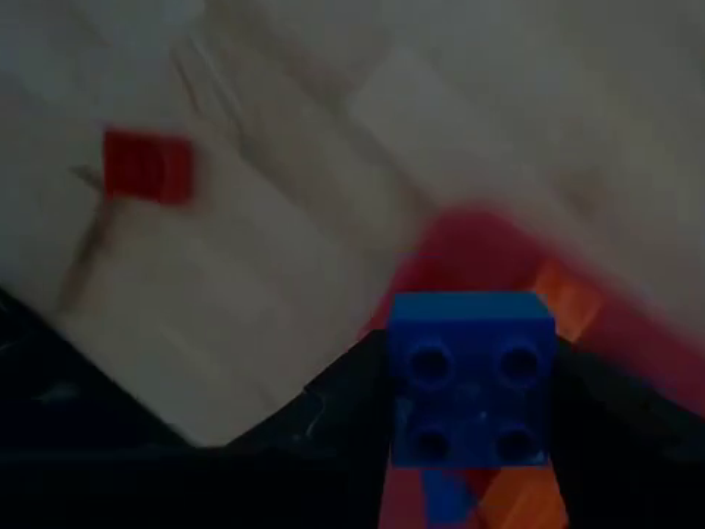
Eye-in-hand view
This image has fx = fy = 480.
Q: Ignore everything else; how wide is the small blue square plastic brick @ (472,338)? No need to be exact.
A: Around 3 centimetres, I'd say.
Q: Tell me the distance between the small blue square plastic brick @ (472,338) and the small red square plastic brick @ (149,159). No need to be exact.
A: It's about 20 centimetres.
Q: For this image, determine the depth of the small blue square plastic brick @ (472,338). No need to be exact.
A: 9 centimetres from the camera.
